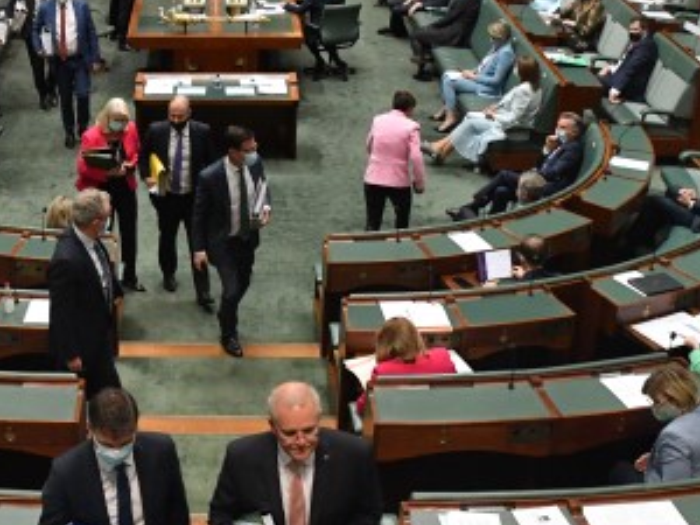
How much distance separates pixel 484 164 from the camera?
11.7 metres

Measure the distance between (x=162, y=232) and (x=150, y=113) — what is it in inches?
108

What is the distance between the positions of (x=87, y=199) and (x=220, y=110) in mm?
5614

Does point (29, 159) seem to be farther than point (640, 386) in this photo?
Yes

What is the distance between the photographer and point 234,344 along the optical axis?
8163mm

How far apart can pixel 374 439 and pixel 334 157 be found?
6.49m

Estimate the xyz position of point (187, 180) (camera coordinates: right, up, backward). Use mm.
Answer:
(-1117, 559, -8562)

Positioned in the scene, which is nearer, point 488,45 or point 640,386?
point 640,386

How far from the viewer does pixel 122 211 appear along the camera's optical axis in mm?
8738

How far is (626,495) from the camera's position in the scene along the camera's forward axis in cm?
518

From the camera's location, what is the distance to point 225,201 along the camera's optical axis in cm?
775

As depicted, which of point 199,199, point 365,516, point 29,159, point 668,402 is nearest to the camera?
point 365,516

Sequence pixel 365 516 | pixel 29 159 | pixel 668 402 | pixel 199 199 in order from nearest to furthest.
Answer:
1. pixel 365 516
2. pixel 668 402
3. pixel 199 199
4. pixel 29 159

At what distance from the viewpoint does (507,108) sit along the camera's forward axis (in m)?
11.7

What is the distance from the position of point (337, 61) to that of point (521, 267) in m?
6.82

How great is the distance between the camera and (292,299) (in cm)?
912

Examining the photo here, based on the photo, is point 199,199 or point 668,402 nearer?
point 668,402

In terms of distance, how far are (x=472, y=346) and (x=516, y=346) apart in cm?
27

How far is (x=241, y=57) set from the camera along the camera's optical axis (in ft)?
42.8

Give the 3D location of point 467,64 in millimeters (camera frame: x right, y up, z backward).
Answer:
(1207, 2070, -13632)

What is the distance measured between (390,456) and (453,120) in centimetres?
688

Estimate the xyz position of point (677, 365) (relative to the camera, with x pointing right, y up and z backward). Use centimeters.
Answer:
(150, -49, -599)

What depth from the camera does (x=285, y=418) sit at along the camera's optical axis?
4042mm
